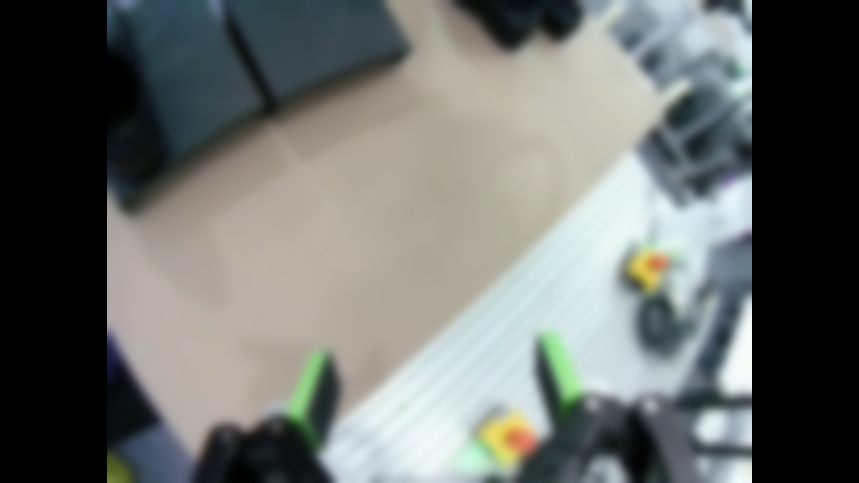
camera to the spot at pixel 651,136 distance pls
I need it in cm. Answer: 219.5 centimetres
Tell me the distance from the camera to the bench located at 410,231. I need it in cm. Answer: 46.9 centimetres
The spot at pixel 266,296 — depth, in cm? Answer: 38.9 centimetres
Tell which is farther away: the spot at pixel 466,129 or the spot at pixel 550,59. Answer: the spot at pixel 550,59
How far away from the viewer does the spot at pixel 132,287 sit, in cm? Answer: 33.0 centimetres
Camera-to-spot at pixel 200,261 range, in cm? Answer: 36.9 centimetres
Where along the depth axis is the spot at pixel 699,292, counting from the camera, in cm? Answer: 85.5 centimetres
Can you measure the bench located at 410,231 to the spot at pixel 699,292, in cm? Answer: 90.0 centimetres
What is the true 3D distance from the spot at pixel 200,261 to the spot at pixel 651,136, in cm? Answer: 271.2 centimetres
